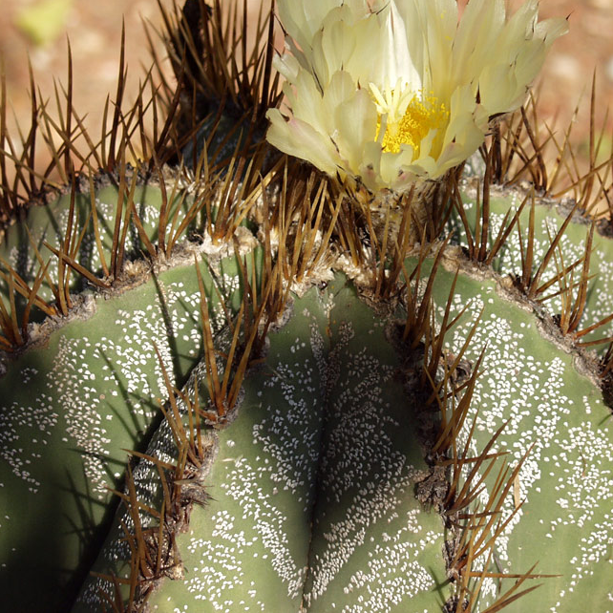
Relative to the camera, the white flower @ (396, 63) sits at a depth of 12 inches.
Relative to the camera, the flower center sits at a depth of 11 inches.
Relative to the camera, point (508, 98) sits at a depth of 11 inches.
